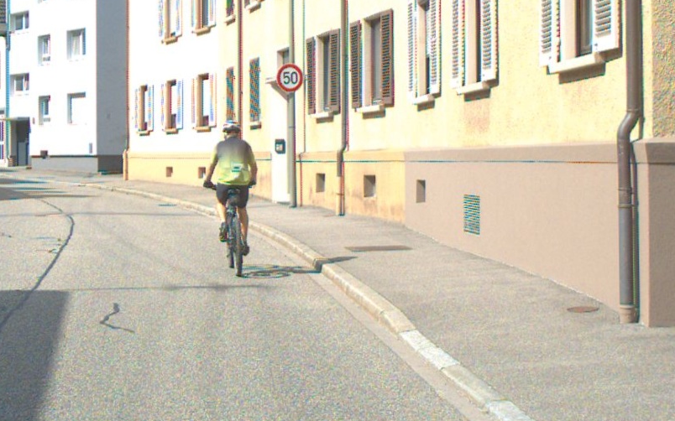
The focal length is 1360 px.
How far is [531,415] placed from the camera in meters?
7.83

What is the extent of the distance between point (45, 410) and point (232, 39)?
99.4 ft

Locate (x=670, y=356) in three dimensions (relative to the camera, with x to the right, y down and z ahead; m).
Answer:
(2.31, 0.96, 9.90)

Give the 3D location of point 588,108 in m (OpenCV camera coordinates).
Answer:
(2.27, -0.89, 12.68)

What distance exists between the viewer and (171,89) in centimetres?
4473

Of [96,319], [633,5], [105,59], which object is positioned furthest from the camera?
[105,59]

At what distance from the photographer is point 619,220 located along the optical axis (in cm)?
1161

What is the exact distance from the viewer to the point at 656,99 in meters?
11.0

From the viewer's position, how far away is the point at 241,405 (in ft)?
27.1

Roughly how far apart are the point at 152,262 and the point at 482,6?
5331 millimetres

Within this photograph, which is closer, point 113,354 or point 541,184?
point 113,354

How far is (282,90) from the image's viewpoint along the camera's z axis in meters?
28.9

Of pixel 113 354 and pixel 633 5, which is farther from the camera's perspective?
pixel 633 5

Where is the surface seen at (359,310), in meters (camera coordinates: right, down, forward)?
(0.20, 0.92, 13.19)

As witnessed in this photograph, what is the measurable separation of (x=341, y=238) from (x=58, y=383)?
1236 centimetres

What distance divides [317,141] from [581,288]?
51.7ft

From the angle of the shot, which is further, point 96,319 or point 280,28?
point 280,28

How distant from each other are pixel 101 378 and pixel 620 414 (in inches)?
129

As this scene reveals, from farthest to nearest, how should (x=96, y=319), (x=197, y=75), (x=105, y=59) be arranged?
(x=105, y=59) → (x=197, y=75) → (x=96, y=319)

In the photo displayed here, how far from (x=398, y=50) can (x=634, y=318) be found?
12.1 metres

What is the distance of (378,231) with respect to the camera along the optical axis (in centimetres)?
2209

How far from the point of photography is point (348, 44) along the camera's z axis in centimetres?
2567

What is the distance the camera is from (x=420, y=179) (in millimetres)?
20980
